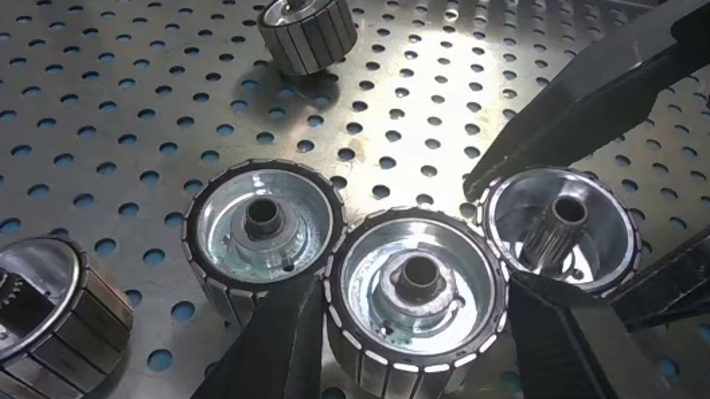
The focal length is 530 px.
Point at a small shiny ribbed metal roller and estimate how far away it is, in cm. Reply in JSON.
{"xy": [307, 27], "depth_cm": 19.4}
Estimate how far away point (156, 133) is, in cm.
18.6
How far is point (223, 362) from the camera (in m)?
0.080
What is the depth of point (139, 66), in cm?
21.2
